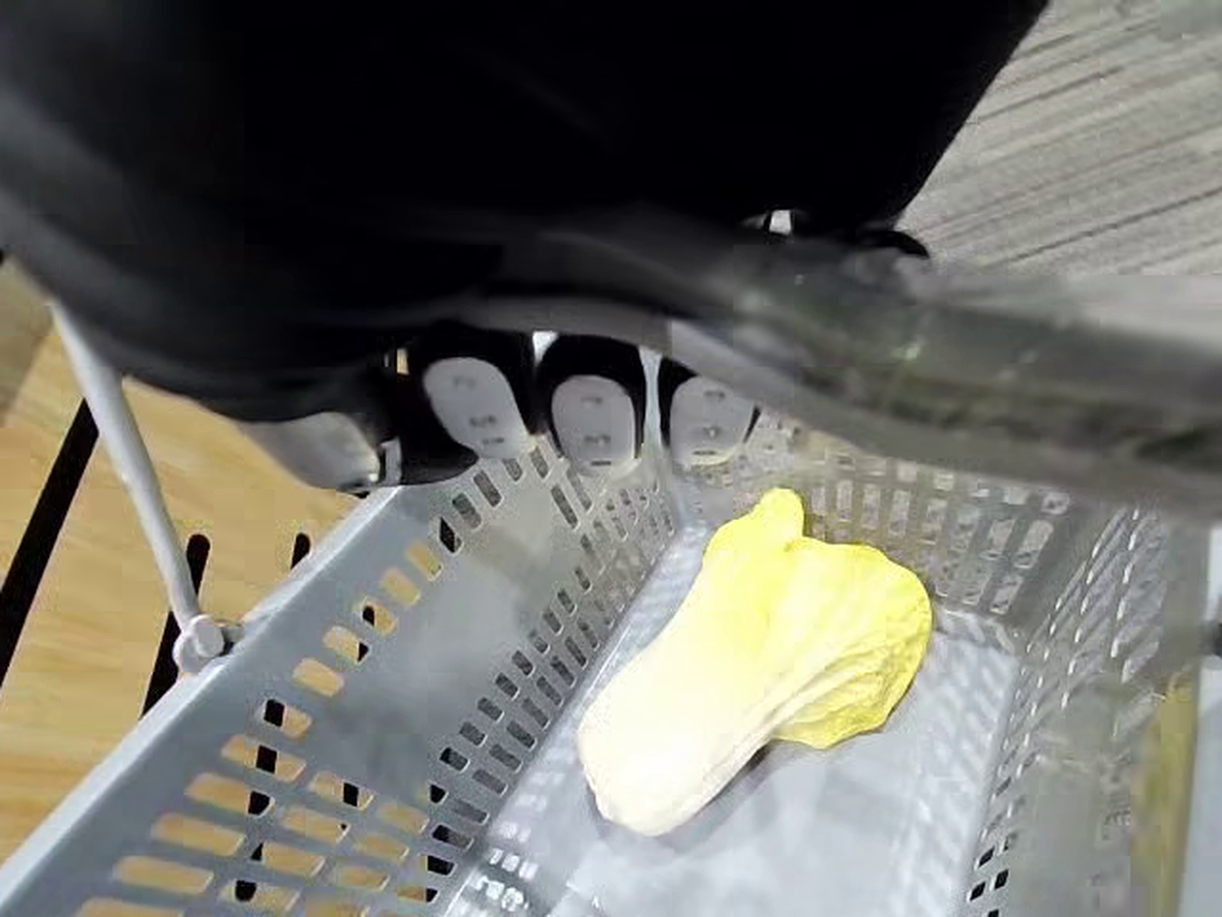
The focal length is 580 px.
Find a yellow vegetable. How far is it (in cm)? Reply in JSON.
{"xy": [829, 663], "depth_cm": 27.3}
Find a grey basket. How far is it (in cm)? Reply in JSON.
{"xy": [371, 763], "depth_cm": 23.1}
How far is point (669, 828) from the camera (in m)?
0.268
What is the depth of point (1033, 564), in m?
0.257
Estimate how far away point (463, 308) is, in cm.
6.8
